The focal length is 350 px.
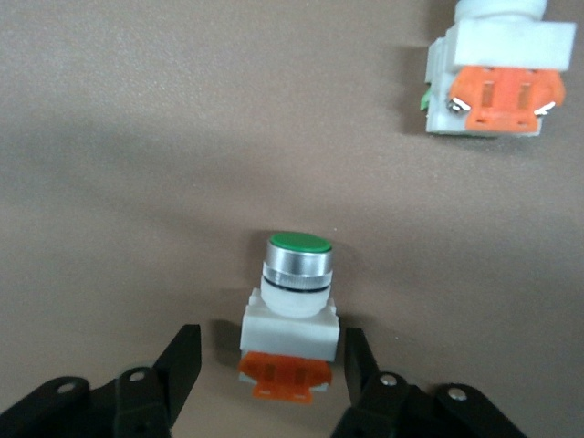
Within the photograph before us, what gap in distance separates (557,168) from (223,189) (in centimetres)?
13.9

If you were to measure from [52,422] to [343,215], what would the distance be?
0.12 metres

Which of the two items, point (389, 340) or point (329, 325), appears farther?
point (389, 340)

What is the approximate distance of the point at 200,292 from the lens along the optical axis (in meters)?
0.16

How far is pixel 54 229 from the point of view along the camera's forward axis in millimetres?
155

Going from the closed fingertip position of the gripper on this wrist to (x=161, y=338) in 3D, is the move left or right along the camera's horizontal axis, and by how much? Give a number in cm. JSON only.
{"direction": "left", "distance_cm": 5.1}

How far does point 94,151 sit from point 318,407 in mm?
153

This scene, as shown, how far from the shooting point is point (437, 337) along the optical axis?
6.28 inches

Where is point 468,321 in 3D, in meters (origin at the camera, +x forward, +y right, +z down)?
(0.158, 0.078, 0.044)

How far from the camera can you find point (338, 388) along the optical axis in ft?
0.54

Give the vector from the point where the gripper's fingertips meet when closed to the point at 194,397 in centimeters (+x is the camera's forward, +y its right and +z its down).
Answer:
(0.4, -3.8, 2.1)

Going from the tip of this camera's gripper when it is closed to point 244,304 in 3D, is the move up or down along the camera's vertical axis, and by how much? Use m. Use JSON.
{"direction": "up", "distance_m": 0.026}

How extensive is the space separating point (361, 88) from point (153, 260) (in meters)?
0.12

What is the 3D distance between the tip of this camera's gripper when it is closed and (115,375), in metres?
0.08

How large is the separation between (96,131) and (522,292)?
19.6 cm

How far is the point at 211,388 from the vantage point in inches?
6.58

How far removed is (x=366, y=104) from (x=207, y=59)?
0.217 ft

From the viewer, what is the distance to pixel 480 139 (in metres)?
0.14

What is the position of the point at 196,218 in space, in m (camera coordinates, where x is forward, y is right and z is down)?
(0.152, -0.042, -0.002)

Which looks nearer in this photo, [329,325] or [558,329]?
[329,325]

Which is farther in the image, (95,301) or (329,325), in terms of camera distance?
(95,301)

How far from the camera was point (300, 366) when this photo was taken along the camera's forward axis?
134mm

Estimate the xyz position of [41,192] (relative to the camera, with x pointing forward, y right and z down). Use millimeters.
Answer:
(152, -110, -13)

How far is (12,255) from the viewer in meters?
0.16

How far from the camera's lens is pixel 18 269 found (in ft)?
0.52
